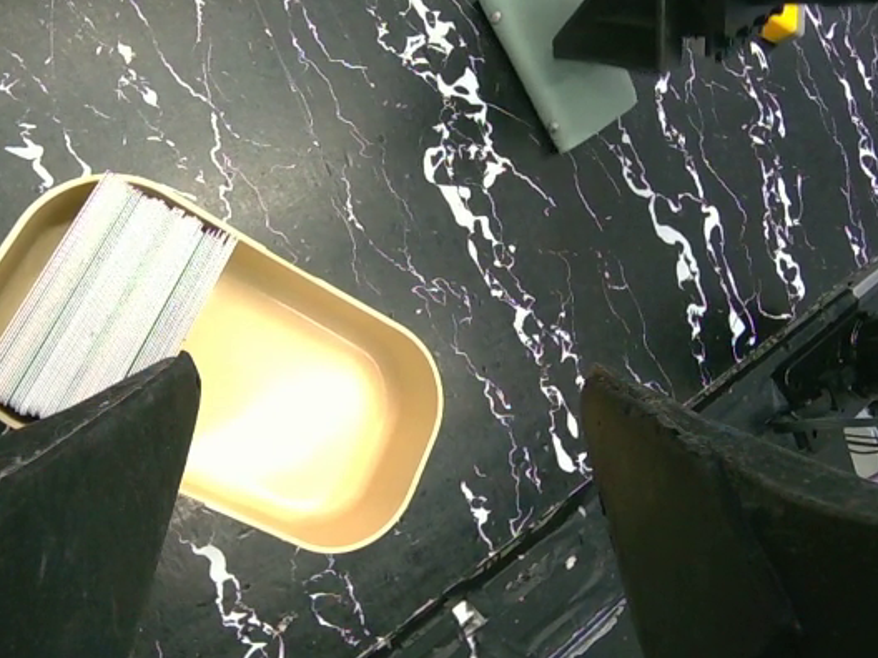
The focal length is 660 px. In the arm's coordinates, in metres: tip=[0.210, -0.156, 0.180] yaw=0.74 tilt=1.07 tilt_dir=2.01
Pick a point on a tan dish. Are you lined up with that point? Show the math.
Tan dish: pixel (323, 394)
Going straight down, the gripper lands at: (221, 370)
Gap right in the picture ≈ 0.049 m
Gap up in the picture ≈ -0.011 m
Picture right, in the arm's axes = (cos(yaw), sin(yaw)) = (cos(0.74), sin(0.74)) = (0.738, 0.674)
Picture up, in the arm's axes = (-sin(yaw), cos(yaw)) = (-0.674, 0.738)
Move = gap right × picture right + gap up × picture up = 0.049 × (0.738, 0.674) + (-0.011) × (-0.674, 0.738) = (0.044, 0.025) m
Goal = tip + move = (0.210, -0.156) + (0.044, 0.025) = (0.254, -0.131) m
Distance to move = √(0.044² + 0.025²) = 0.051 m
Lined up (within 0.02 m)? 0.051 ≥ 0.02, so no
